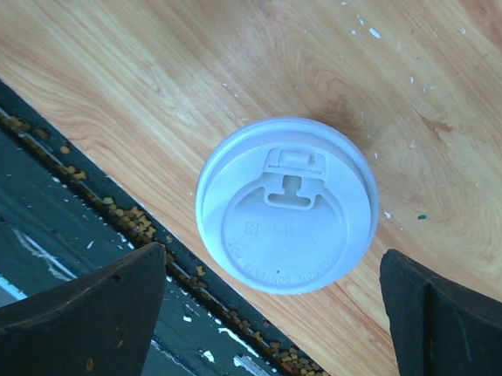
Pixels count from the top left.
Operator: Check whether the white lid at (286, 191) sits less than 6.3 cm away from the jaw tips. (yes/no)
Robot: Yes.
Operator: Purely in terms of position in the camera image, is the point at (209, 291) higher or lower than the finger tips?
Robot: Lower.
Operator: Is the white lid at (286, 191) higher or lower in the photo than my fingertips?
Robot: Higher.
